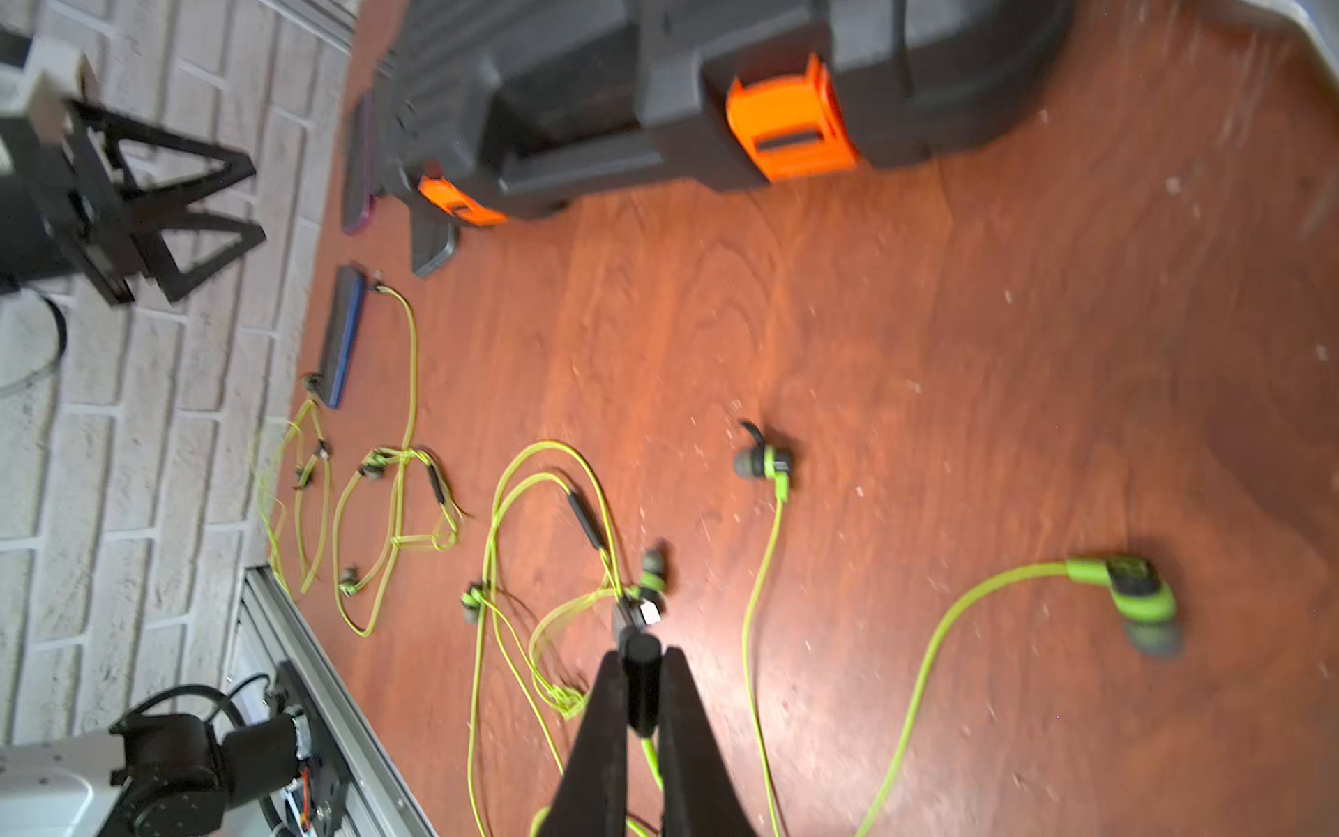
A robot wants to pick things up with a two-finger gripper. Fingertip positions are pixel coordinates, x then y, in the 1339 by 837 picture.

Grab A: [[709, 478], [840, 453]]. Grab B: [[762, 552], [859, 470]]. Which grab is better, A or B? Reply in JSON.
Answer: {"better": "A", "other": "misses"}

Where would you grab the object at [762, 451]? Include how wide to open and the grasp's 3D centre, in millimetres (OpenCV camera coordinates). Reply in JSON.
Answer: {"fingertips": [[706, 444], [847, 478]], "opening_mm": 66, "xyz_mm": [53, 20, 204]}

